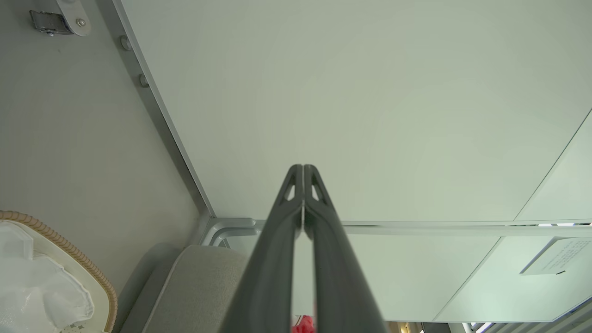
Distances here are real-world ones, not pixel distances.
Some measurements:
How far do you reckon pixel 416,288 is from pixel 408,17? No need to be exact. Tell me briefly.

roughly 1162 mm

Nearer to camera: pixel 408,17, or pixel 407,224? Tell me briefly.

Closer: pixel 408,17

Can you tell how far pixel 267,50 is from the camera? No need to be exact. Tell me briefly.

Approximately 517 mm.

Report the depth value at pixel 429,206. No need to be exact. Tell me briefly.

Its depth is about 754 mm.

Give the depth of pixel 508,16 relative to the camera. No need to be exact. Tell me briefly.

About 418 mm.

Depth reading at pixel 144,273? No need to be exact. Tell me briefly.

Somewhere near 627 mm.

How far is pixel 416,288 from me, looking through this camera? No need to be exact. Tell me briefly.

Pixel 416,288 sits about 1068 mm away.

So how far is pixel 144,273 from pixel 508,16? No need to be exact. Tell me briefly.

Close to 1070 mm.

